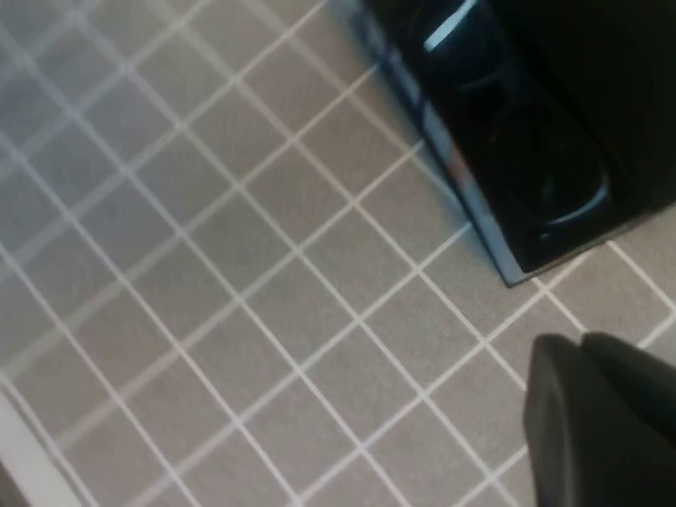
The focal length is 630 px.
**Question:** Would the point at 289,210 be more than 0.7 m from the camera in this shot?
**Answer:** no

